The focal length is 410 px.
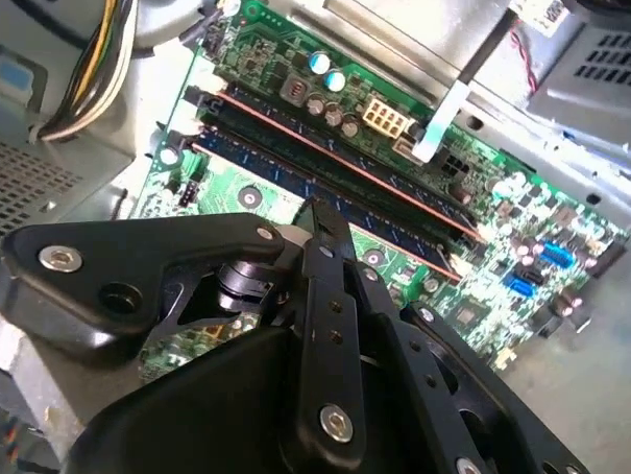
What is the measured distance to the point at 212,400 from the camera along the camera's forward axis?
64mm

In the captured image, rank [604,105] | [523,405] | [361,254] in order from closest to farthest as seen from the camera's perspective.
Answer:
[523,405] < [604,105] < [361,254]

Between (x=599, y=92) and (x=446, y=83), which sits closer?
(x=599, y=92)

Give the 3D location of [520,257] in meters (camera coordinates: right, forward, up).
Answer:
(0.113, 0.228, -0.011)

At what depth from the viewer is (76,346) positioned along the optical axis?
6.3cm

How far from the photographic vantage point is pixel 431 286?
237 mm

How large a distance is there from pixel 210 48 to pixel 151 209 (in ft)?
0.278

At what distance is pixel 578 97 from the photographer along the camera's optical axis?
174 millimetres

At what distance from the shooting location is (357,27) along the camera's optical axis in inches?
7.40

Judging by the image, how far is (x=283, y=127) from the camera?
6.46 inches

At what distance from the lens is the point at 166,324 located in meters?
0.092

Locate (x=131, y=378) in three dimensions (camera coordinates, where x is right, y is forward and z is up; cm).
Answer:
(-3.0, 6.7, -2.3)

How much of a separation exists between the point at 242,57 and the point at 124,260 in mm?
132

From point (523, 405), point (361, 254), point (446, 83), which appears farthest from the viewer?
point (361, 254)

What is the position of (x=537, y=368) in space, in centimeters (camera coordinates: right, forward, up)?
(13.4, 24.8, -7.9)

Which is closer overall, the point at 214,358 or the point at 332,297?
the point at 214,358

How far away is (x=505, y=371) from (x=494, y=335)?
3.0 cm

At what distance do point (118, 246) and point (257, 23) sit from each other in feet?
0.437

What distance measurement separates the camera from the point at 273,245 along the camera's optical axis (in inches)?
4.29

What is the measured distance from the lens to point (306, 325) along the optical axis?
0.082m

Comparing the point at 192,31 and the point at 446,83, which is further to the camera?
the point at 446,83

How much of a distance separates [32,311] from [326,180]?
0.154m
